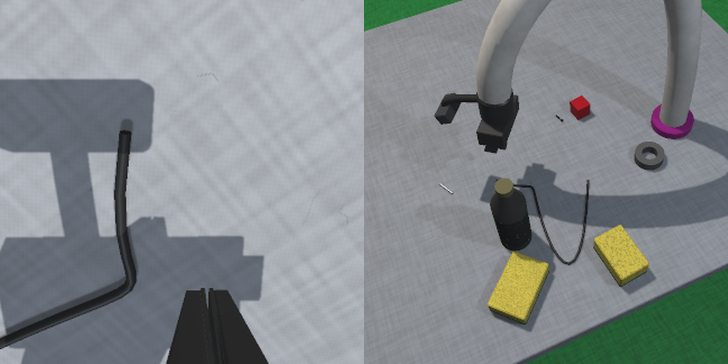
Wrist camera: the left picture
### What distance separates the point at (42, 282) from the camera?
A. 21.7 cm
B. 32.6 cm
A

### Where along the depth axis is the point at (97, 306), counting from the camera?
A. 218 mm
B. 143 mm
A

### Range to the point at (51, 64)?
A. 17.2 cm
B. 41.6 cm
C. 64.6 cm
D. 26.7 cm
A

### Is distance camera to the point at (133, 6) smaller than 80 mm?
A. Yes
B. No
B

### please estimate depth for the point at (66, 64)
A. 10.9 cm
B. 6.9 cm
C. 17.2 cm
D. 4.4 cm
C

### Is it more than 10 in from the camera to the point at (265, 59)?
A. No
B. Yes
A

